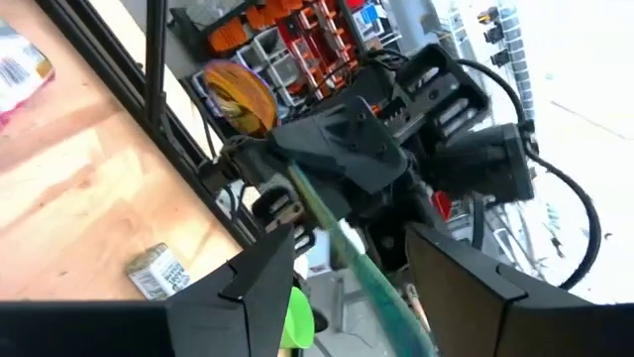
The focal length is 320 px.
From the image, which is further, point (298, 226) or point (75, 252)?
point (75, 252)

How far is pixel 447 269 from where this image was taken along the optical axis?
7.7 centimetres

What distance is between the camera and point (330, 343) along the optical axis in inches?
105.44

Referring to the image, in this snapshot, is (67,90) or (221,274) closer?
(221,274)

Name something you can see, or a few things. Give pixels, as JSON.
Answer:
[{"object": "green stick", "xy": [367, 268]}]

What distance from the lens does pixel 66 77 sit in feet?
1.405

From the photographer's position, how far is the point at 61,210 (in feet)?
1.164

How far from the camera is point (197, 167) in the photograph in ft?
1.916

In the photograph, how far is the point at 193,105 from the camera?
0.676 m

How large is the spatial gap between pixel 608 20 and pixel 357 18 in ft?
7.537

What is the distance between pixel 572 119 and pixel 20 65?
3986 millimetres

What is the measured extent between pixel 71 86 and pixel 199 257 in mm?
304

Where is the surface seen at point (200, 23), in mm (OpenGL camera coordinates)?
(-887, 1178, -2382)

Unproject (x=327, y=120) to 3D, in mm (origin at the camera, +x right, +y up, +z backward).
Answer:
(6, 37, -201)

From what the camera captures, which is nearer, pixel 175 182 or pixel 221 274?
pixel 221 274

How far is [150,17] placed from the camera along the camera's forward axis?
43.4 cm

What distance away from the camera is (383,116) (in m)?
0.206

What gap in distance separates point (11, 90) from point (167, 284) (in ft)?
0.863
